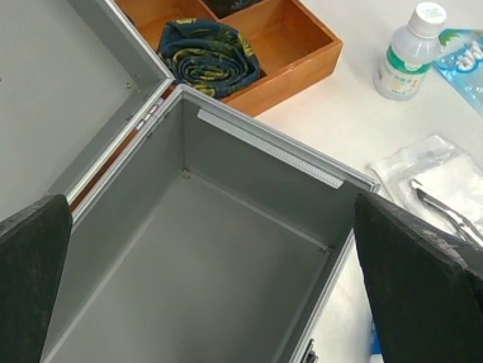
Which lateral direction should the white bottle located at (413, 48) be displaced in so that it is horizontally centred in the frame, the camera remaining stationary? left
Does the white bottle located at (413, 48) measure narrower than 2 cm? no
